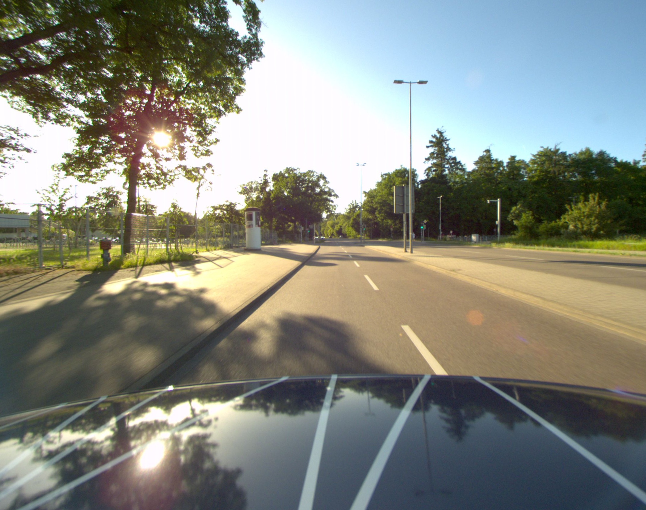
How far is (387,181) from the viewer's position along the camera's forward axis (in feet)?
233

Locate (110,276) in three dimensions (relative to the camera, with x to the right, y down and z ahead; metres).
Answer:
(-7.78, 0.75, 10.57)

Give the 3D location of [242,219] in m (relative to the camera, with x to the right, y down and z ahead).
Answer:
(-20.94, -9.44, 72.88)

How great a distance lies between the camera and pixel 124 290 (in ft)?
26.6

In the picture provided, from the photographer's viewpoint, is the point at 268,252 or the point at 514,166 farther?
the point at 514,166

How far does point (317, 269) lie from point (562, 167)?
7776 centimetres

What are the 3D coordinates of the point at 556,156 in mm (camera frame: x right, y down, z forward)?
(57112, -24111, 63352)

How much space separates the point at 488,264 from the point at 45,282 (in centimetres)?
1815

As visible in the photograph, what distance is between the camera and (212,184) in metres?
76.4

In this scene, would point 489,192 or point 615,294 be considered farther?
point 489,192

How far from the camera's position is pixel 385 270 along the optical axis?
1341 cm

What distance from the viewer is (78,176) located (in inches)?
723

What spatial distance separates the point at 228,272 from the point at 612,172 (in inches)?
3531

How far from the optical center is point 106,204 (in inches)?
2925

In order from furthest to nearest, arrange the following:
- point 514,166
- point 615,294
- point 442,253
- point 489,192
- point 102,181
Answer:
point 514,166, point 489,192, point 442,253, point 102,181, point 615,294

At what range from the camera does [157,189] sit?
2318 centimetres

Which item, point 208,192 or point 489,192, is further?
point 208,192

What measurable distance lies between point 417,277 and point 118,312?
9.41 metres

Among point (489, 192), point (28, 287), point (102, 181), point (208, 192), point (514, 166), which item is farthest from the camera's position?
point (208, 192)

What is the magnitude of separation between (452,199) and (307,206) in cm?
3232

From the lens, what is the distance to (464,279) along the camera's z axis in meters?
9.22

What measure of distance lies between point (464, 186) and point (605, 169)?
3375 cm

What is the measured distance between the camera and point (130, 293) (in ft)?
25.6
